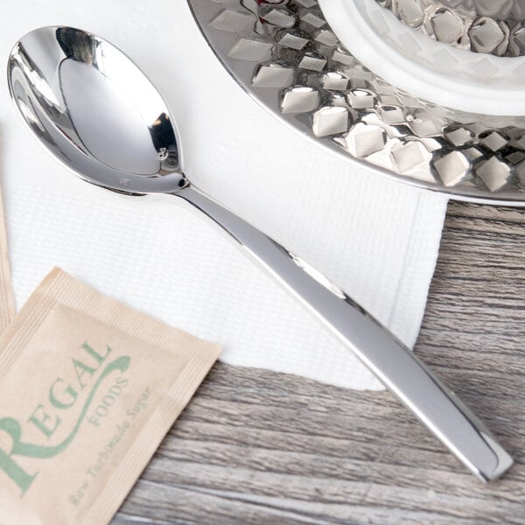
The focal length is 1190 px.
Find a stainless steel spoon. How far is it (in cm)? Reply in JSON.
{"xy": [148, 160], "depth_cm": 29.7}
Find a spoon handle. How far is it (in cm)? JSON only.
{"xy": [369, 344], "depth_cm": 25.9}
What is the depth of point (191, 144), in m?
0.30
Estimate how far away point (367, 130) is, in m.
0.29
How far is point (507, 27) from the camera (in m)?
0.29
